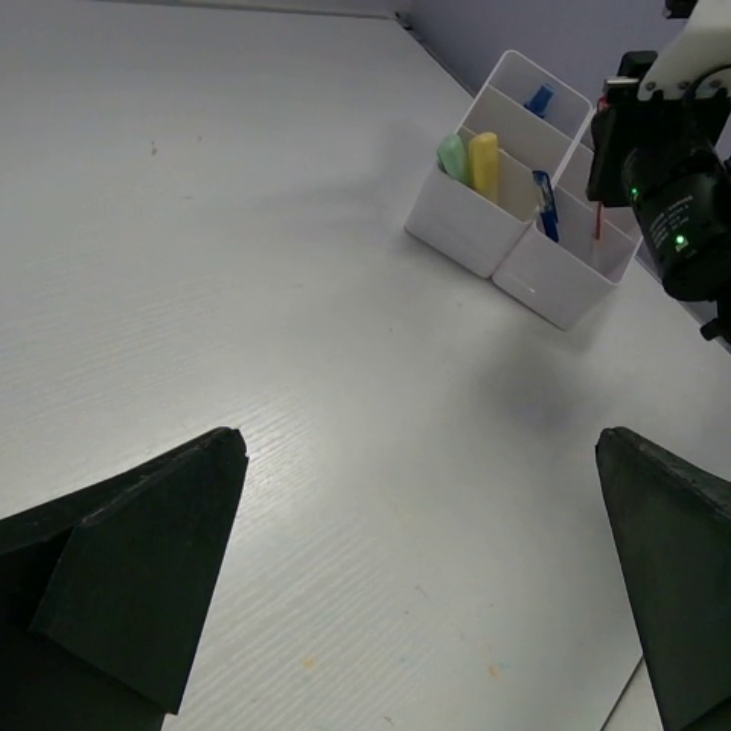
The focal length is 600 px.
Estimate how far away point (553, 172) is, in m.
0.551
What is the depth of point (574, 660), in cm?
36.3
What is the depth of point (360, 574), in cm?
33.2
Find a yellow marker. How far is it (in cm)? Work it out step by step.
Position in the image: (485, 145)
Edge pixels: (484, 133), (484, 197)
Size in the image = 197 − 133 = 64 px
True size ≈ 5.2 cm
Distance from the camera = focal length × true size ÷ size in the image = 600 × 5.2 ÷ 64 = 48.8 cm
